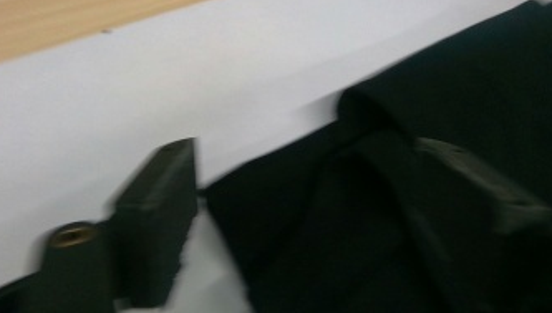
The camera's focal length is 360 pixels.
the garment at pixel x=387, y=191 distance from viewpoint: 18.6 centimeters
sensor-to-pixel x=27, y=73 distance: 20.0 centimeters
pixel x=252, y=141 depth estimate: 20.5 centimeters
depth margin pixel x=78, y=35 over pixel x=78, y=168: 6.2 centimeters
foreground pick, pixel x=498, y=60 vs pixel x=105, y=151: Pixel x=105, y=151
